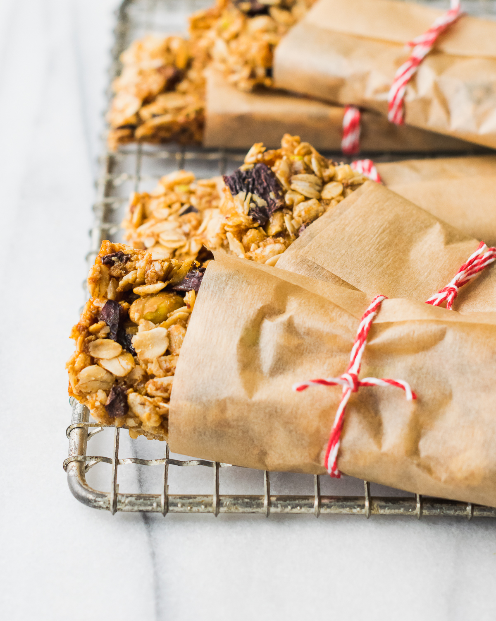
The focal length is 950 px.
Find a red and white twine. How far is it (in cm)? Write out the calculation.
Position in the image: (352, 383)
Edges: (327, 470), (382, 295)
Apparent size = sqrt((382 - 327)**2 + (470 - 295)**2) = 183 px
Real size ~ 3.9 cm
Depth = focal length * real size / apparent size = 950 * 3.9 / 183 = 20.2 cm
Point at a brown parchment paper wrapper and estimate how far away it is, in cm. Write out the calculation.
Position in the image: (302, 121)
Edges: (205, 108), (471, 147)
Apparent size = sqrt((471 - 205)**2 + (147 - 108)**2) = 269 px
Real size ~ 8.3 cm
Depth = focal length * real size / apparent size = 950 * 8.3 / 269 = 29.3 cm
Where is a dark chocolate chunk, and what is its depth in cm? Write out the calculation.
Position in the image: (258, 187)
Edges: (239, 169), (275, 210)
Apparent size = sqrt((275 - 239)**2 + (210 - 169)**2) = 55 px
Real size ~ 1.4 cm
Depth = focal length * real size / apparent size = 950 * 1.4 / 55 = 24.2 cm
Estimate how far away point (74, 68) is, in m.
0.350
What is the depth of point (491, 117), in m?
0.266
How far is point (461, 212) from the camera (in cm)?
24.7
